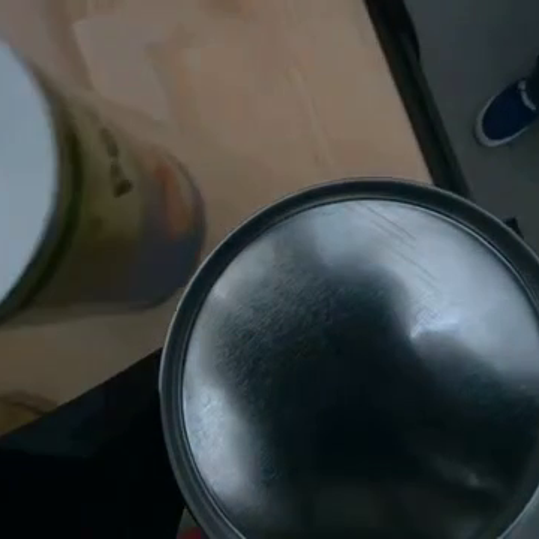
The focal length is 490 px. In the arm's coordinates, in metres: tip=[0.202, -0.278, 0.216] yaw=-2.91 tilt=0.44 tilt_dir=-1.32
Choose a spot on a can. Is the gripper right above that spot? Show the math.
Can: pixel (23, 214)
Going straight down, the gripper lands at: (368, 358)
Gap right in the image ≈ -0.067 m
Gap up in the image ≈ 0.029 m
Image right, in the arm's axes = (cos(yaw), sin(yaw)) = (cos(-2.91), sin(-2.91)) = (-0.973, -0.230)
Image up, in the arm's axes = (-sin(yaw), cos(yaw)) = (0.230, -0.973)
Move = gap right × image right + gap up × image up = -0.067 × (-0.973, -0.230) + 0.029 × (0.230, -0.973) = (0.072, -0.013) m
Goal = tip + move = (0.202, -0.278) + (0.072, -0.013) = (0.274, -0.291) m
Length of the move = √(0.072² + (-0.013)²) = 0.073 m
Lined up (within 0.02 m)? 0.073 ≥ 0.02, so no
